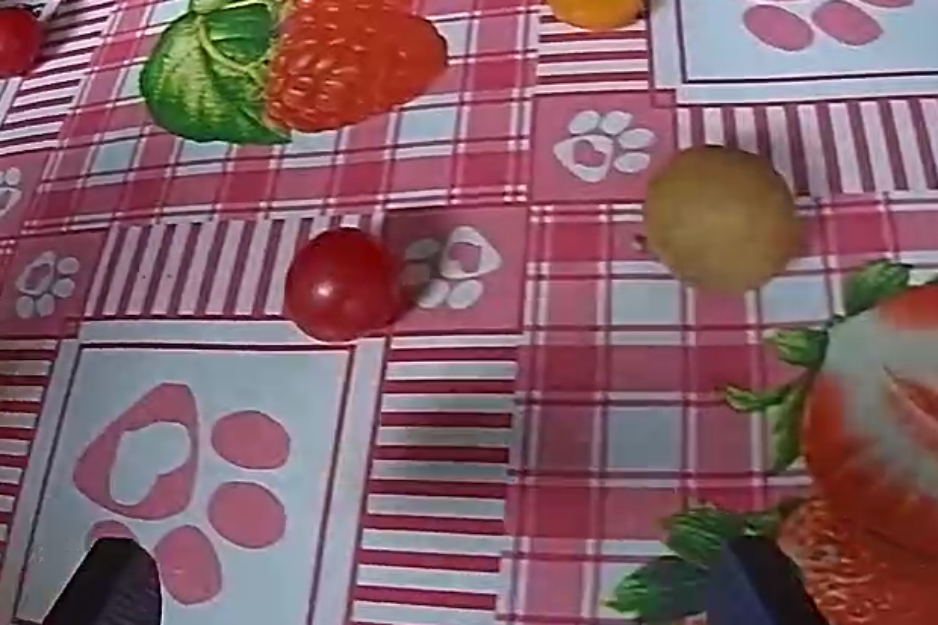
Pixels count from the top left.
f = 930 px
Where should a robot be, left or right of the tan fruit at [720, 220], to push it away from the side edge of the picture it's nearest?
right
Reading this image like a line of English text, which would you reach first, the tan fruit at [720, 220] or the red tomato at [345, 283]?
the red tomato
